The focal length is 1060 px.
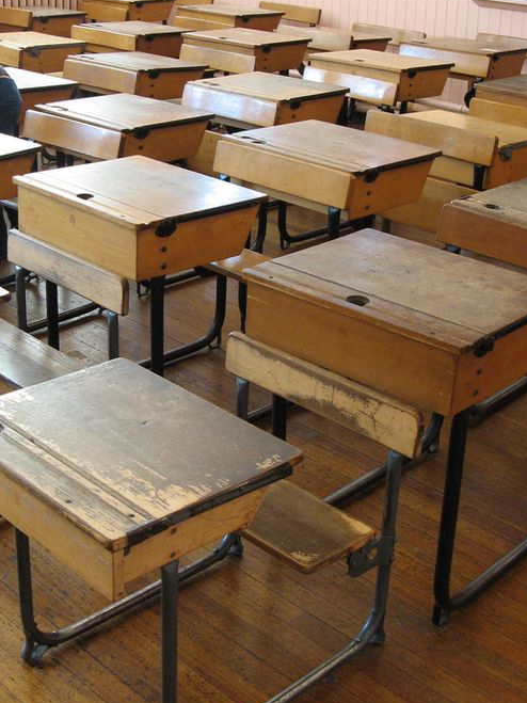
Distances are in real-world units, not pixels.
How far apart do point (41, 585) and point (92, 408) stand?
30.4 inches

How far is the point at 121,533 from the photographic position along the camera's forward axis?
1.69 m

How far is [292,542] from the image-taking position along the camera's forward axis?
221 centimetres

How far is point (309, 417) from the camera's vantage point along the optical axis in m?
3.55

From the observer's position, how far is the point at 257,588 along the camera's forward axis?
2.67m

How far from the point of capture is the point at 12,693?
2275 millimetres

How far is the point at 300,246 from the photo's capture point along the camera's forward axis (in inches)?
202

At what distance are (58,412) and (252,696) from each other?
0.77 meters

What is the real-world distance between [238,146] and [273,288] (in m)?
1.38

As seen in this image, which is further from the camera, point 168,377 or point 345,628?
point 168,377

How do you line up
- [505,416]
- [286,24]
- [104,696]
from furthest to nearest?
[286,24]
[505,416]
[104,696]

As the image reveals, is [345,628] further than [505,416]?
No

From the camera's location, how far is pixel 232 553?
2780mm

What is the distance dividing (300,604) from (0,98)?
9.14 feet

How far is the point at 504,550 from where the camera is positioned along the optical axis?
9.43 feet

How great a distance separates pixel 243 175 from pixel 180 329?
0.74m

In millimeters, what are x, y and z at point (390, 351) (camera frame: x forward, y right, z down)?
(2269, 270, -1)

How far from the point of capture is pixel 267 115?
4420mm

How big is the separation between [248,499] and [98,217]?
1.31 metres

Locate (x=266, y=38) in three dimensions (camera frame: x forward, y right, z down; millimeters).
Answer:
(6212, 17, -1848)

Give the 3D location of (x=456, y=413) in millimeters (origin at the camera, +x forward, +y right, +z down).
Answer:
(2256, 404, 129)

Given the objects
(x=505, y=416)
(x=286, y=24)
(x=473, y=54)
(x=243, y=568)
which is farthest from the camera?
(x=286, y=24)

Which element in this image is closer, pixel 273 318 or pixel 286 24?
pixel 273 318
